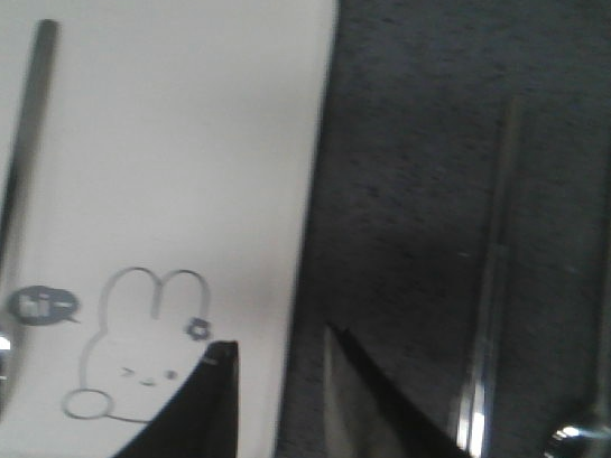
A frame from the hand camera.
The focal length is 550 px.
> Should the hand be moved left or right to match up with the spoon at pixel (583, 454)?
right
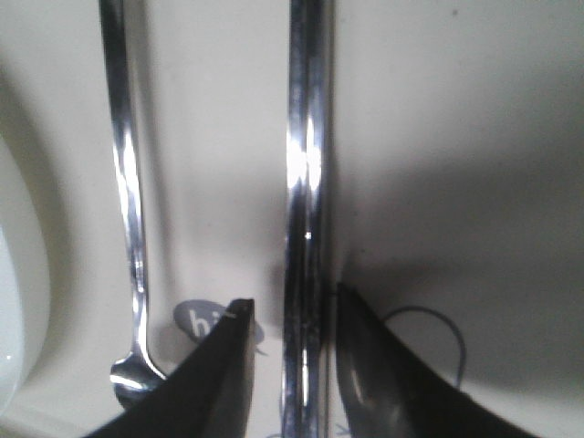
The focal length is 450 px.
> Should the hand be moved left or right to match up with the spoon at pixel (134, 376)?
left
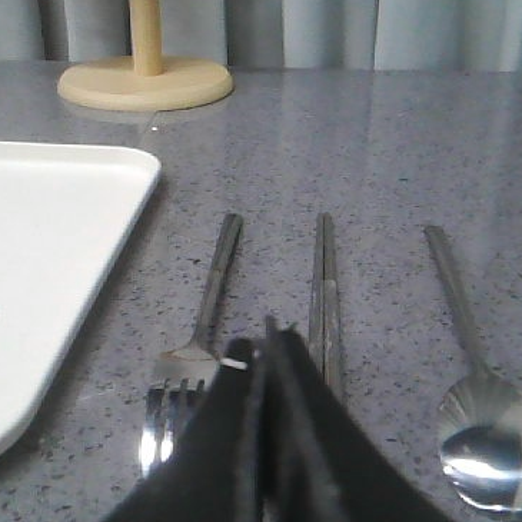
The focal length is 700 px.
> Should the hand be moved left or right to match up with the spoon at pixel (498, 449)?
right
